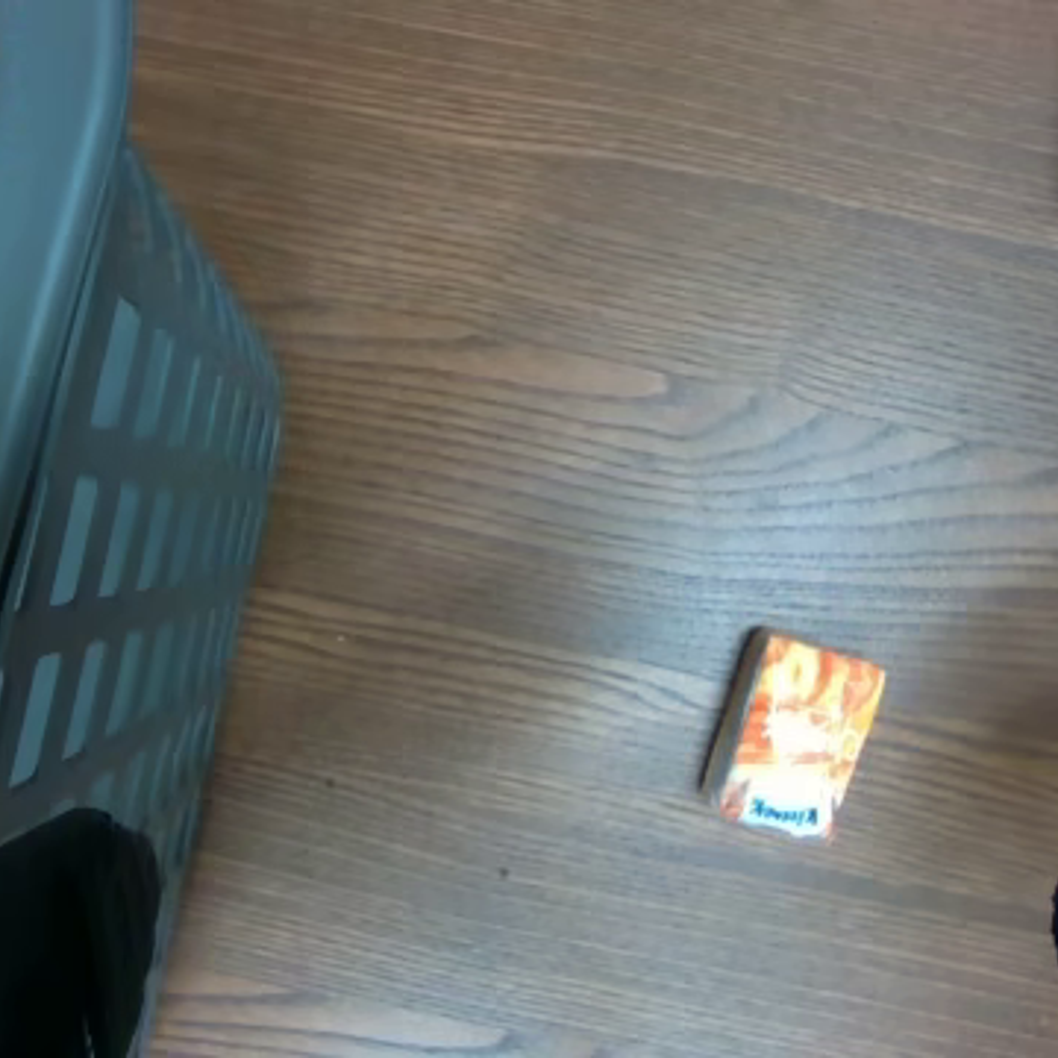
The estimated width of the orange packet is 5.5 cm.
